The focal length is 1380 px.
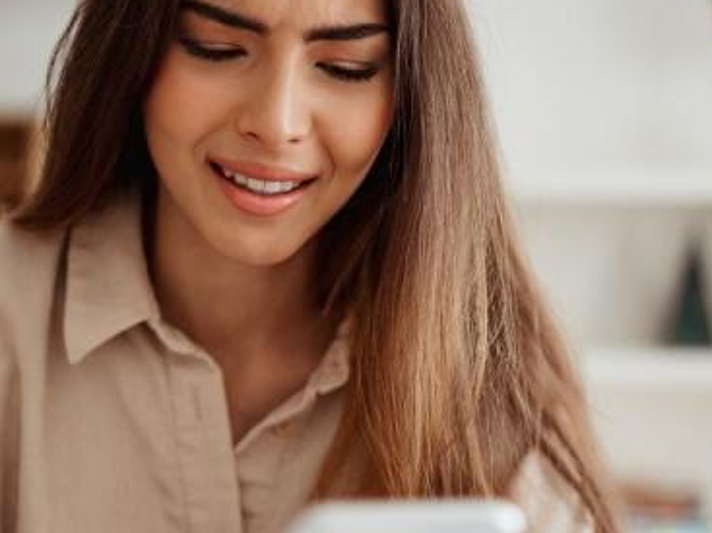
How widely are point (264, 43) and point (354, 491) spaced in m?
0.37

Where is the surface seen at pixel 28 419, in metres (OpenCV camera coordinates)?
(-0.26, 0.12, 1.10)

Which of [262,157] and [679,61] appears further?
[679,61]

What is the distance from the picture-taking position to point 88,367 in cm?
115

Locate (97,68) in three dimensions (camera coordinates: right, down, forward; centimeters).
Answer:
(-21, -16, 111)

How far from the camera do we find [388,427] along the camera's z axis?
3.56 feet

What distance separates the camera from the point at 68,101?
115 centimetres

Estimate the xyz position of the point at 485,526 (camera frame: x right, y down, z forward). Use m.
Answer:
(0.05, 0.11, 0.59)

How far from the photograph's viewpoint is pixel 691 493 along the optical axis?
11.3ft

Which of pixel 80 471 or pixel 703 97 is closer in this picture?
pixel 80 471

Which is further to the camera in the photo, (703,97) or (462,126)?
(703,97)

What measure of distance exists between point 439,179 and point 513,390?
0.64 ft

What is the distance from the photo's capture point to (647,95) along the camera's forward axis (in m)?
3.53

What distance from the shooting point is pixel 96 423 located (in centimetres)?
113

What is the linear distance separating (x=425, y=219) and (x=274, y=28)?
0.67 ft

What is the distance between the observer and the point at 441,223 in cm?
113

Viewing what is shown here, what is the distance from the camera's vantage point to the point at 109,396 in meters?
1.15

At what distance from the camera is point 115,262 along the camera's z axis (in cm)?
117

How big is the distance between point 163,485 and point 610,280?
2.59 m

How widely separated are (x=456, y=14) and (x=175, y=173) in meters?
0.26

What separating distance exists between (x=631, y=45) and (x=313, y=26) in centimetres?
264
